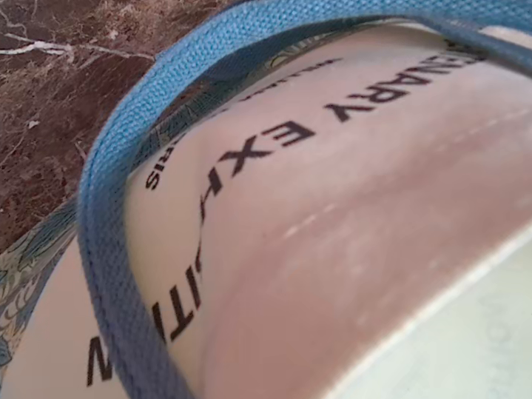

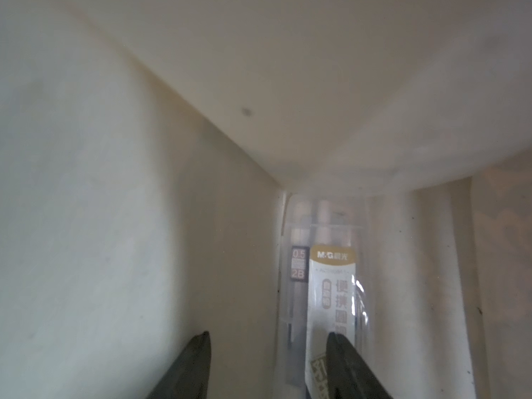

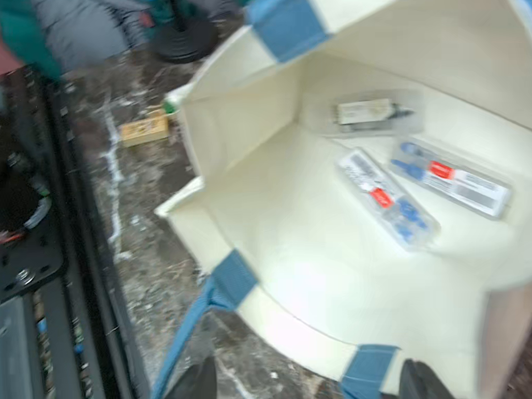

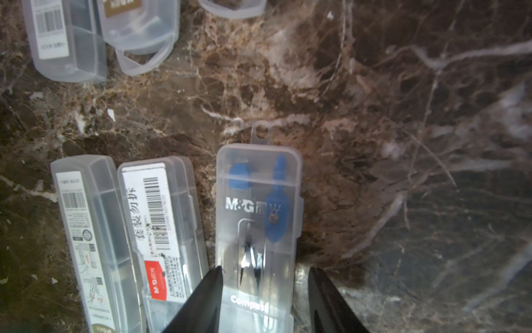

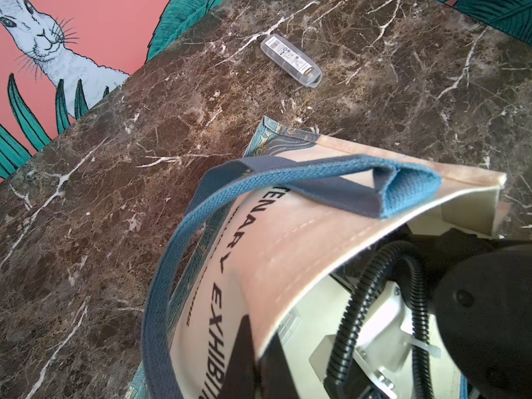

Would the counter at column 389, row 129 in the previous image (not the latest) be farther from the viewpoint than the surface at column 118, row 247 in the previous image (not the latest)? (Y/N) N
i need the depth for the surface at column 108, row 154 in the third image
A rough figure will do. About 0.48 m
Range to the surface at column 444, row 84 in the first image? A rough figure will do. About 0.12 m
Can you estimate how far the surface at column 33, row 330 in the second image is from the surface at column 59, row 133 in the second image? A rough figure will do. About 0.04 m
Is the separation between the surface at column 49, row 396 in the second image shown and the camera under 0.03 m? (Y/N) N
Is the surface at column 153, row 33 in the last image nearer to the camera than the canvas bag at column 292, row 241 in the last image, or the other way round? The canvas bag at column 292, row 241 in the last image
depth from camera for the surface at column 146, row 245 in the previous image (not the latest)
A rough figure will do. About 0.11 m
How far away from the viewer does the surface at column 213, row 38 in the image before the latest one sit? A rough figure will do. About 0.10 m
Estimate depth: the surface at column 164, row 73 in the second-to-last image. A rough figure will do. About 0.11 m
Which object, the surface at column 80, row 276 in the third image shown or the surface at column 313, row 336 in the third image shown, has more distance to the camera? The surface at column 80, row 276 in the third image shown
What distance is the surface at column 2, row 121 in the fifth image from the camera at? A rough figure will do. About 0.39 m
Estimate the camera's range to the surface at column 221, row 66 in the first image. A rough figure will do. About 0.16 m
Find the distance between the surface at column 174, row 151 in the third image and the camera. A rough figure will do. About 0.47 m
